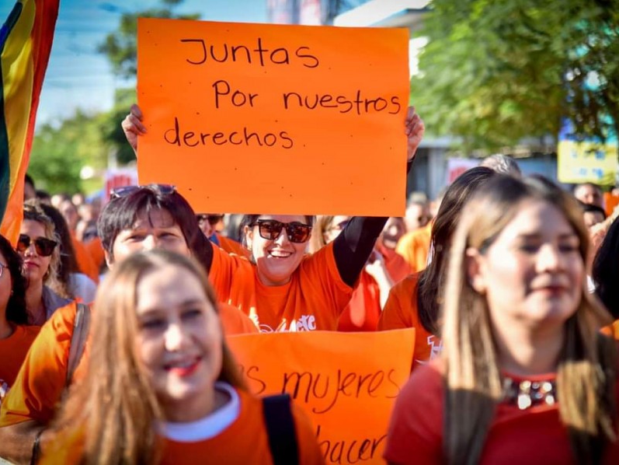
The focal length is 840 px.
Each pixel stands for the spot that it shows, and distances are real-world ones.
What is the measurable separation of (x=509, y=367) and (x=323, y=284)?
1.72m

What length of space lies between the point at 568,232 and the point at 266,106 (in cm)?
196

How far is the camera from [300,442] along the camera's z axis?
2.13 m

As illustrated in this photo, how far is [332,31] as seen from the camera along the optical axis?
3.71 meters

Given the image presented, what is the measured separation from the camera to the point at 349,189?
368 cm

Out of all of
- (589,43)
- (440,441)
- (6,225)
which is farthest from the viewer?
(589,43)

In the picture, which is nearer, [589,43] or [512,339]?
[512,339]

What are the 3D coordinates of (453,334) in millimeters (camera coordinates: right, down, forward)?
(358, 253, 2074)

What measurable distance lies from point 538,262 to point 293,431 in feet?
2.43

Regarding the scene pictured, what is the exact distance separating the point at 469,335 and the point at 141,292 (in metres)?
0.82

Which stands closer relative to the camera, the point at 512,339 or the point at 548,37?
the point at 512,339

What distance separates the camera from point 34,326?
142 inches

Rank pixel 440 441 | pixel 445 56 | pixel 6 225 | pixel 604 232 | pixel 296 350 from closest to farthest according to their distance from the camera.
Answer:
pixel 440 441
pixel 296 350
pixel 6 225
pixel 604 232
pixel 445 56

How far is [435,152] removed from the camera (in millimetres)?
28690

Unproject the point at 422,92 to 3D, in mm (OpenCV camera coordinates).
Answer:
(2394, -2980, 17814)

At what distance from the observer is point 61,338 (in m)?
2.61

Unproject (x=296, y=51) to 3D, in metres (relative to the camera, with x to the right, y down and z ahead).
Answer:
(-0.06, -0.80, 3.71)

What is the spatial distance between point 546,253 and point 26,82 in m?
2.68

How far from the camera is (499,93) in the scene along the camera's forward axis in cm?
1349

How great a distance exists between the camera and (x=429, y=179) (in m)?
29.6

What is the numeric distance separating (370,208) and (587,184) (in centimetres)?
547

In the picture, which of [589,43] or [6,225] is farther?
[589,43]

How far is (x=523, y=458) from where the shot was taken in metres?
1.94
